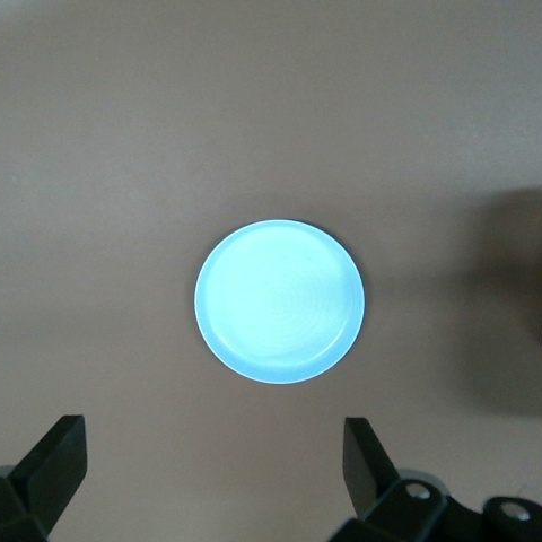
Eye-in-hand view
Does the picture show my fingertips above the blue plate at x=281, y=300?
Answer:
no
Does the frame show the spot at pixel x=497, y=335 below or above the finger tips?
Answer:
above
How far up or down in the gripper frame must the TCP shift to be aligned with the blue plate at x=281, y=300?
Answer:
up by 5 millimeters
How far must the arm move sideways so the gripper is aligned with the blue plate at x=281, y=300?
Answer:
right by 55 millimeters
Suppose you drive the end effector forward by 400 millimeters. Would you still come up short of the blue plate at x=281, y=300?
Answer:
no
